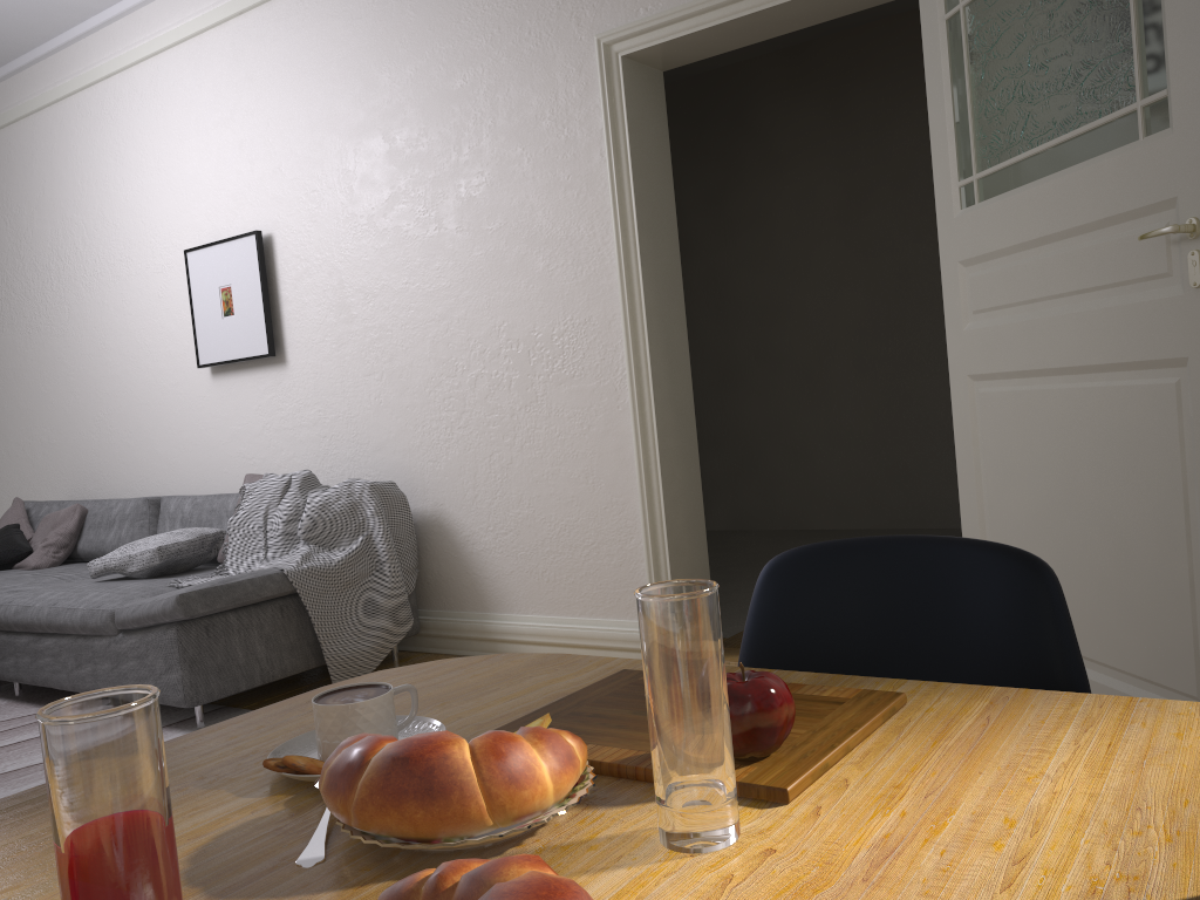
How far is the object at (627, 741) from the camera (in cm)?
76.6
